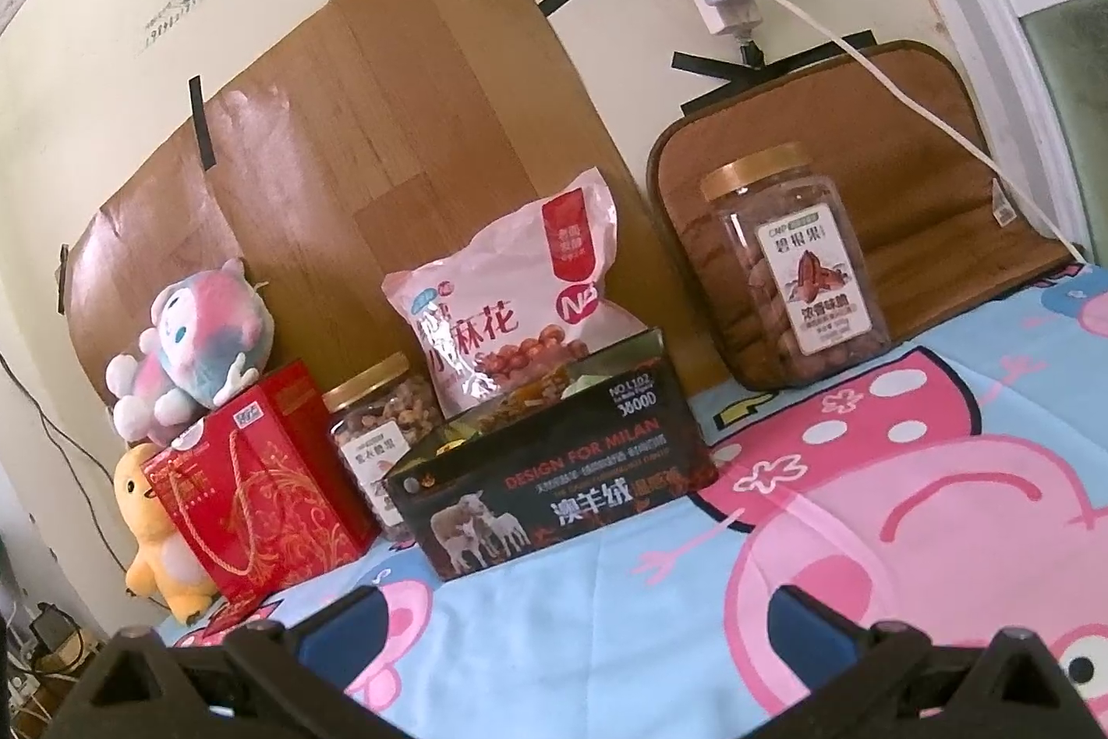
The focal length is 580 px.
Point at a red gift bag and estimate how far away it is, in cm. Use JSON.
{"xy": [254, 484], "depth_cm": 50.8}
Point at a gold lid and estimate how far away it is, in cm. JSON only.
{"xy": [761, 165], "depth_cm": 36.1}
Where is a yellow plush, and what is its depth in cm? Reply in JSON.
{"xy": [168, 570], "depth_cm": 56.5}
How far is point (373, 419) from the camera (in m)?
0.495
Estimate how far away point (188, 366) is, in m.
0.478
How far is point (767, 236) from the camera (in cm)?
37.0
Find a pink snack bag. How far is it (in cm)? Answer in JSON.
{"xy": [514, 305], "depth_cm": 49.2}
